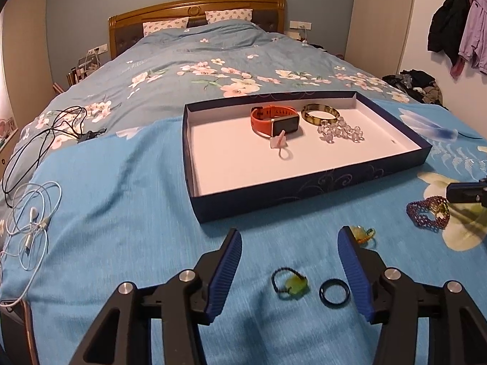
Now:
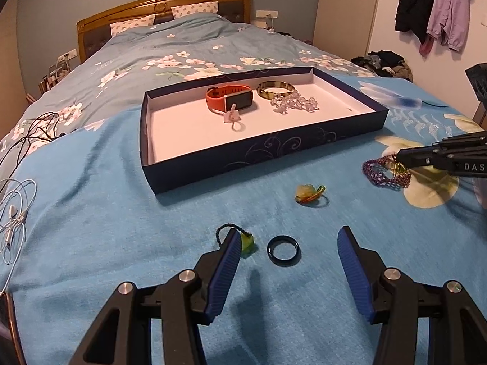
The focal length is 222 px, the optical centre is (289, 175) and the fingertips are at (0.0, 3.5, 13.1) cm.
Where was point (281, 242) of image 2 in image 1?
[332, 284]
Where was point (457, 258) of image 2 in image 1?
[483, 299]
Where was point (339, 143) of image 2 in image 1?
[385, 179]
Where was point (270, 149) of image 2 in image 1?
[322, 186]
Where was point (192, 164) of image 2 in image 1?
[244, 198]
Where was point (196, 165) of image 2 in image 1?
[247, 198]
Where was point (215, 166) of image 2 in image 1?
[266, 200]
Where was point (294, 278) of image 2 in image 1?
[343, 320]
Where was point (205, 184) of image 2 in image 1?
[254, 217]
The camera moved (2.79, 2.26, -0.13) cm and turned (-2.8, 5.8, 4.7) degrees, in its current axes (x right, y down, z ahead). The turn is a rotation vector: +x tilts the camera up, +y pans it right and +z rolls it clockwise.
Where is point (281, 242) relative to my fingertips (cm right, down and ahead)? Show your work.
In image 1: (332, 284)
Lens distortion: too large to triangulate
Depth ~ 15.3 cm
Right of the camera = (x - centre x) * depth / focal length = (281 - 289) * 15.3 / 222 = -0.6 cm
Down from the camera = (y - centre y) * depth / focal length = (242 - 175) * 15.3 / 222 = 4.6 cm
From the fingertips = (right, down, depth) - fingertips = (-0.6, 4.6, 15.3) - (0.0, 3.5, 13.1) = (-0.6, 1.1, 2.2) cm
Between the fingers? no
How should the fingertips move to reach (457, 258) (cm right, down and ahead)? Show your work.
In image 1: (483, 299)
Lens distortion: too large to triangulate
Depth ~ 14.8 cm
Right of the camera ~ 15.3 cm
Down from the camera ~ 7.5 cm
From the fingertips = (right, down, depth) - fingertips = (15.3, 7.5, 14.8) - (0.0, 3.5, 13.1) = (15.3, 4.0, 1.7) cm
Between the fingers? no
